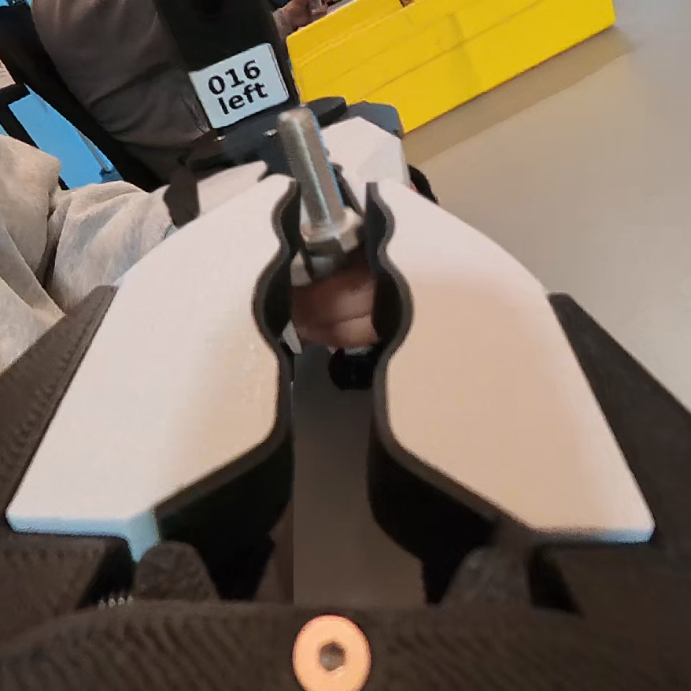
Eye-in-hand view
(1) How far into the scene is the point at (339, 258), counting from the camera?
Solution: 16.5 cm
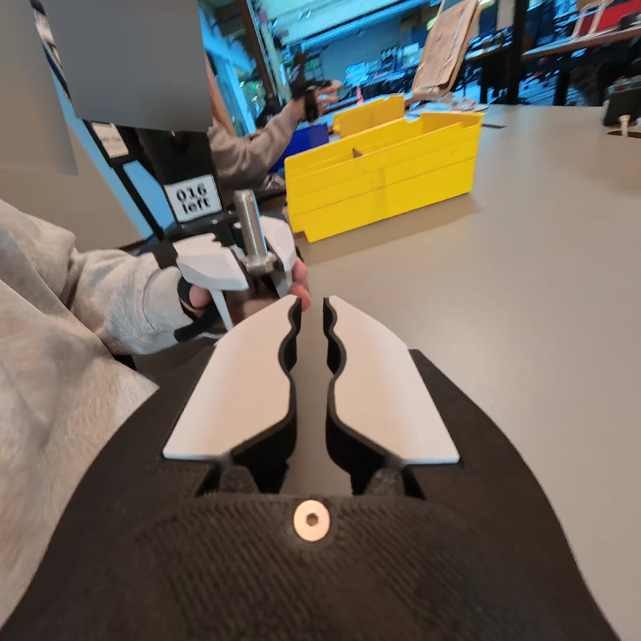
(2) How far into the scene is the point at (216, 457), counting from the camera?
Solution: 6.4 cm
